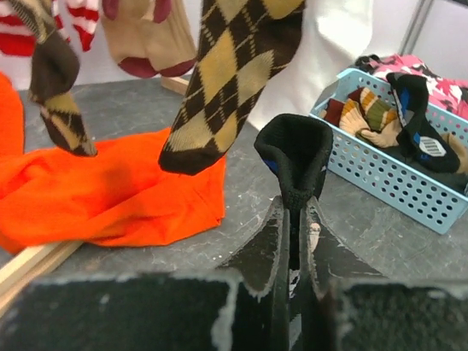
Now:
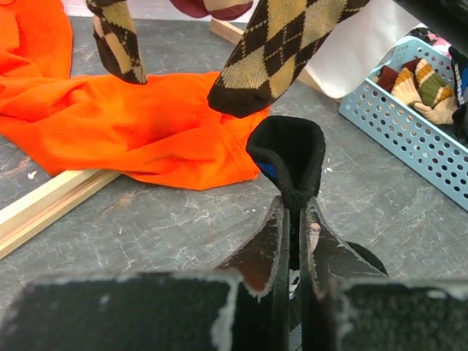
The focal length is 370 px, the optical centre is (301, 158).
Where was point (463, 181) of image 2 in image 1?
[414, 198]
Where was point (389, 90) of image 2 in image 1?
[337, 122]
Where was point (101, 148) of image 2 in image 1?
[61, 220]
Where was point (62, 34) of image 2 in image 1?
[12, 111]
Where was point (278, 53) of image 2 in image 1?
[219, 113]
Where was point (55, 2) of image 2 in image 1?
[1, 81]
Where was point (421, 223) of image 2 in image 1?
[382, 243]
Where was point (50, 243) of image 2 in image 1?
hidden
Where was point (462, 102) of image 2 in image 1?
[404, 123]
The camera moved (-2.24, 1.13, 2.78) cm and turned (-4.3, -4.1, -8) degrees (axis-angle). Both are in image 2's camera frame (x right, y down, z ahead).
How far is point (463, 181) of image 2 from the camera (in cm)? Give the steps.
Match in image 1: (414, 198)
Lens distortion: small
With the camera's turn undone = (414, 198) rotated by (4.3, 4.1, 8) degrees = (438, 188)
Disparity in x = 438 − 463 = -25 px
Pixels from centre = 438 − 301 = 137 px
Depth = (focal length × move right − pixels from centre × move ahead) / disparity = (370 × (-2.24) − 137 × 2.78) / (-25) = (-828.8 − 380.86) / (-25) = -1209.66 / (-25) = 48.4 cm
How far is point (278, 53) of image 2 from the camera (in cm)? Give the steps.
Match in image 1: (219, 113)
Lens distortion: small
With the camera's turn undone = (219, 113) rotated by (4.3, 4.1, 8) degrees = (254, 76)
Disparity in x = 254 − 278 = -24 px
Pixels from centre = 254 − 301 = -47 px
Depth = (focal length × move right − pixels from centre × move ahead) / disparity = (370 × (-2.24) − (-47) × 2.78) / (-24) = (-828.8 − (-130.66)) / (-24) = -698.14 / (-24) = 29.1 cm
